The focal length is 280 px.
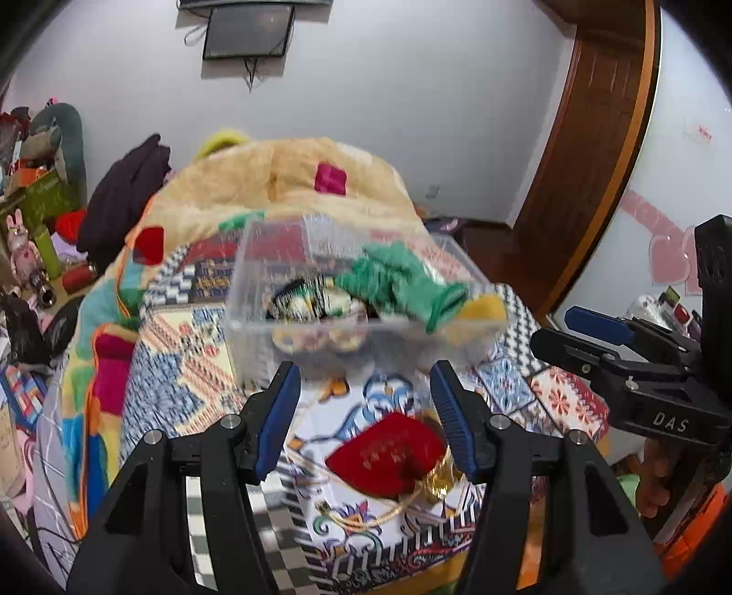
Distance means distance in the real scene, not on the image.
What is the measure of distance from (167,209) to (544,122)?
2395mm

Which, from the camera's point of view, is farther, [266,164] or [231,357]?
[266,164]

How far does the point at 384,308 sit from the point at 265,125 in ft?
4.565

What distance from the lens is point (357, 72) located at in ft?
3.622

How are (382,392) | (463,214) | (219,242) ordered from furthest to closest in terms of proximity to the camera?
(463,214), (219,242), (382,392)

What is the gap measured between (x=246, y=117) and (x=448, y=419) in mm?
1517

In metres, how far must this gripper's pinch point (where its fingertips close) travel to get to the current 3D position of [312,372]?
0.108

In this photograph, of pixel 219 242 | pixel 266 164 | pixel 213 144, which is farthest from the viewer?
pixel 213 144

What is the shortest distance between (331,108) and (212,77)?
2.134 ft

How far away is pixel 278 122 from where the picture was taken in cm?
118.6

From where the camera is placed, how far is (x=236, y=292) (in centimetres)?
19.0

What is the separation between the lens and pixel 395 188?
30.60 inches

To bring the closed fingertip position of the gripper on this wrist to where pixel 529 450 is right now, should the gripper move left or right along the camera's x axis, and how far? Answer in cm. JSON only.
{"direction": "right", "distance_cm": 4.5}

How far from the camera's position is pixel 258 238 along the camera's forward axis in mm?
300

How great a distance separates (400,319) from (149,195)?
0.721m

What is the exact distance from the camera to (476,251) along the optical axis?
5.930 feet

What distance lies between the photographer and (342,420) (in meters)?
0.211

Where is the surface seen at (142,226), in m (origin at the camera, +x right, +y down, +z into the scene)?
(-0.498, -0.153, 0.466)

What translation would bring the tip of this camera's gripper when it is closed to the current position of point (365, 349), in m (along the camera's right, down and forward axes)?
(-0.001, 0.007, 0.085)

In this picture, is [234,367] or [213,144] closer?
[234,367]

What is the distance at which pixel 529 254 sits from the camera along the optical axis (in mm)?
1962

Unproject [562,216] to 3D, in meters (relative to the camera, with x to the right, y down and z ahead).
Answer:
(1.395, -0.566, 1.602)

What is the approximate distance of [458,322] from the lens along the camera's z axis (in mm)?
223

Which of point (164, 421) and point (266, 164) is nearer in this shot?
point (164, 421)

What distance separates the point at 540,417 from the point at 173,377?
373 mm

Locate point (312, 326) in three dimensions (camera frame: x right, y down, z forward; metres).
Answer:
(-0.036, 0.021, 0.183)

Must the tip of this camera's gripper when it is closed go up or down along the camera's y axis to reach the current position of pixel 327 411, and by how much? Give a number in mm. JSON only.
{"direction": "down", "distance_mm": 60}
